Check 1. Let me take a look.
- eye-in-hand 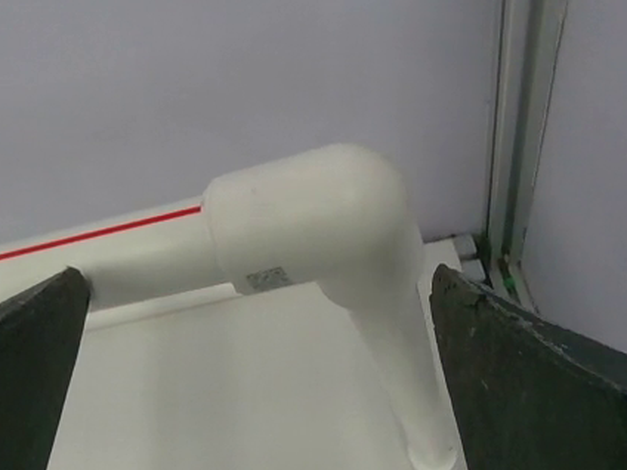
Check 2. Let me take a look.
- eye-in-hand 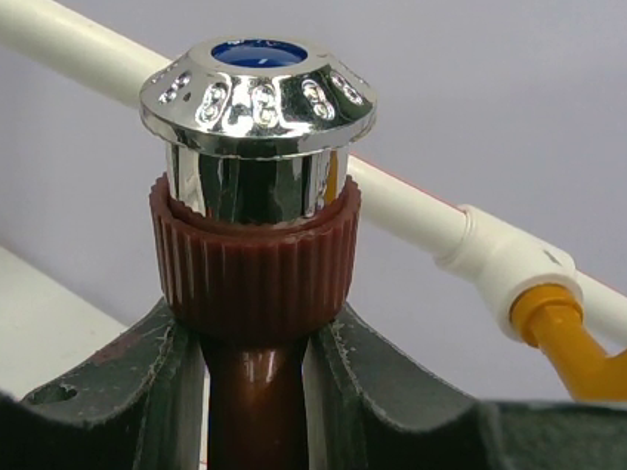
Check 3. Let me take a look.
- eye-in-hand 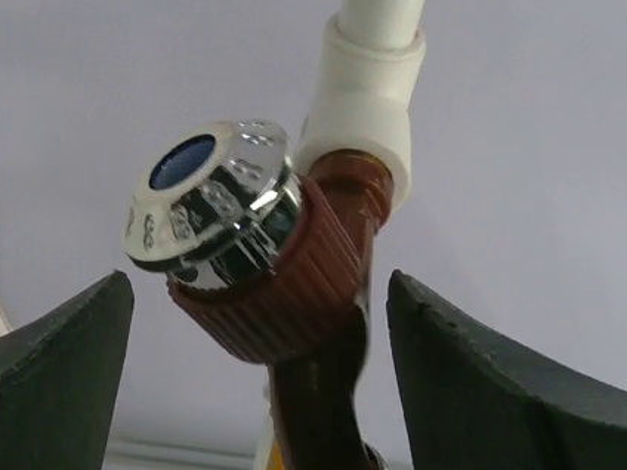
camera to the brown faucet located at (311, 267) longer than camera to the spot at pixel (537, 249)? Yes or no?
no
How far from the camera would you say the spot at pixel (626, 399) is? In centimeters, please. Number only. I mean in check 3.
7.8
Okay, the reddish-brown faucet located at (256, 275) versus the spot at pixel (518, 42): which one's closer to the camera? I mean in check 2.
reddish-brown faucet located at (256, 275)
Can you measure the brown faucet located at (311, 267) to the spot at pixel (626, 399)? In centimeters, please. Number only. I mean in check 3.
5.8
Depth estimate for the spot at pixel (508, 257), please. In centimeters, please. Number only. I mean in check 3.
73.4
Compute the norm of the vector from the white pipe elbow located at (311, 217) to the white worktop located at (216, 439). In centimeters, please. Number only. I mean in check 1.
41.7
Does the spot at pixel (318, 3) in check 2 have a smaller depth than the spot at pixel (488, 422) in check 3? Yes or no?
no
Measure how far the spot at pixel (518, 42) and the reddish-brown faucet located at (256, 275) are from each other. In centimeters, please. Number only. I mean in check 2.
58.4
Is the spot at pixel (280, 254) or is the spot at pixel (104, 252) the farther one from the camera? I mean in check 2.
spot at pixel (104, 252)
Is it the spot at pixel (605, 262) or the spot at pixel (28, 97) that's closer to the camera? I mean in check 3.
spot at pixel (28, 97)
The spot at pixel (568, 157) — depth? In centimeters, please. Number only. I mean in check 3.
67.9
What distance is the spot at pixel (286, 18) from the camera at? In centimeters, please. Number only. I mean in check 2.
62.5
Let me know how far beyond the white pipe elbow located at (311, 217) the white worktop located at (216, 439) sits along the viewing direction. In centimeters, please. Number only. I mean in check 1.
36.4
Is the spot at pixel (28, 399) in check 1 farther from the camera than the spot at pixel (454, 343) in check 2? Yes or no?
no
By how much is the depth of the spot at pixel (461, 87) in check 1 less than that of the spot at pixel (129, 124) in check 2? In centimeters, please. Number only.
26.3
